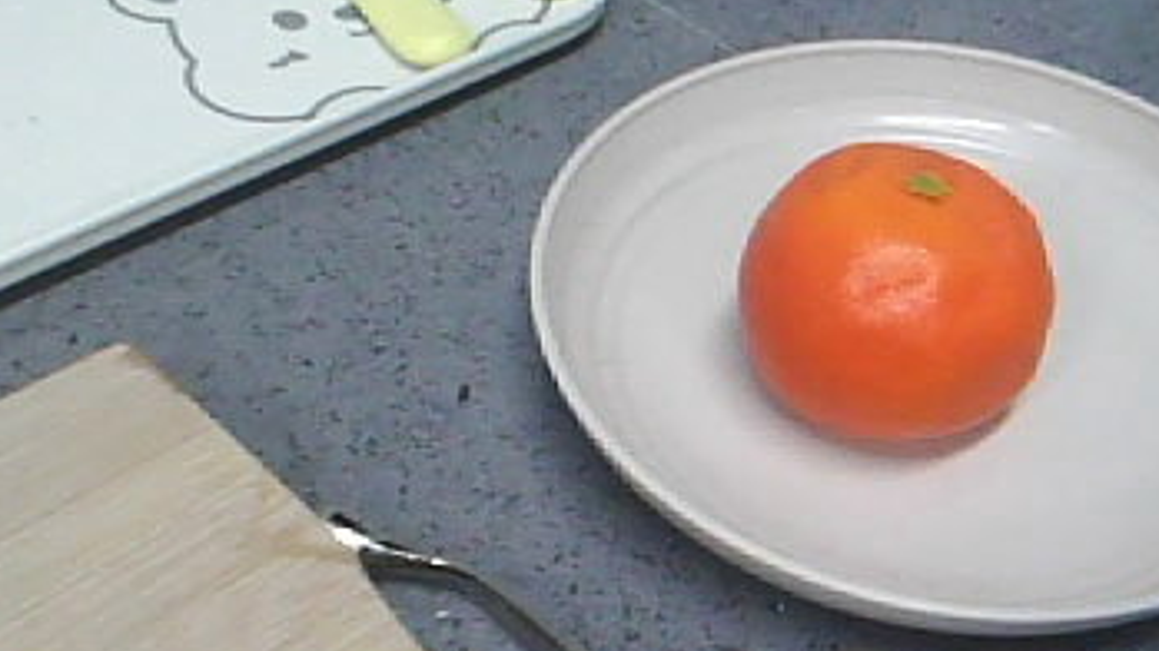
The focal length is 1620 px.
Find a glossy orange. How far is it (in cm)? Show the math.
Location: (894, 280)
Endpoints: (742, 292), (1054, 292)
Apparent span = 1054 - 742 = 312 px
Physical span ≈ 7.0 cm
Depth = focal length · physical span / apparent span = 1620 · 7.0 / 312 = 36.3 cm
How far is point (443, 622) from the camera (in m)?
0.331
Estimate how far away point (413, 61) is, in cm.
45.7
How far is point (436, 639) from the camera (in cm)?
32.8
